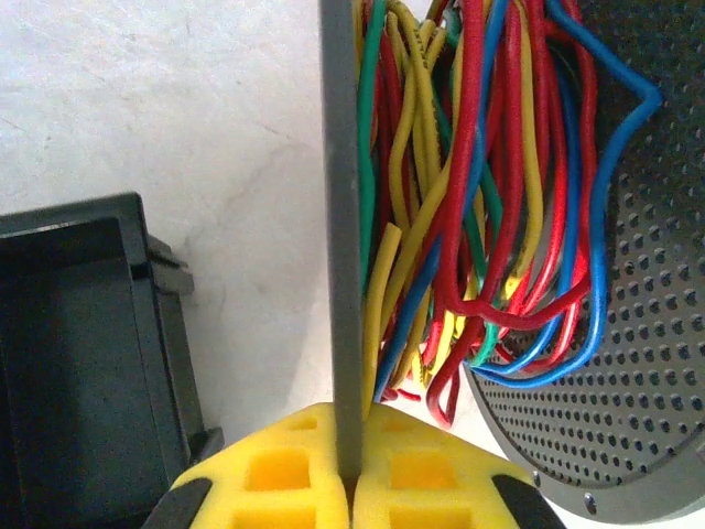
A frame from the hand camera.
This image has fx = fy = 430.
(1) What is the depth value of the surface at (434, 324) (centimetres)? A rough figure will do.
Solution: The camera is 11 cm from the surface at (434, 324).
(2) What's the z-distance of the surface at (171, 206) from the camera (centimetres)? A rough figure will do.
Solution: 26 cm from the camera.
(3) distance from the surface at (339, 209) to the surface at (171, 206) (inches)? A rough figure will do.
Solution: Around 9 in.
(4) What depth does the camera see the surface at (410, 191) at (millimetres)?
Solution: It's about 96 mm away.
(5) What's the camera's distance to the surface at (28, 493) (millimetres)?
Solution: It's 233 mm away.
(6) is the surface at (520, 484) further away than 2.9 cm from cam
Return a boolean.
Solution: True
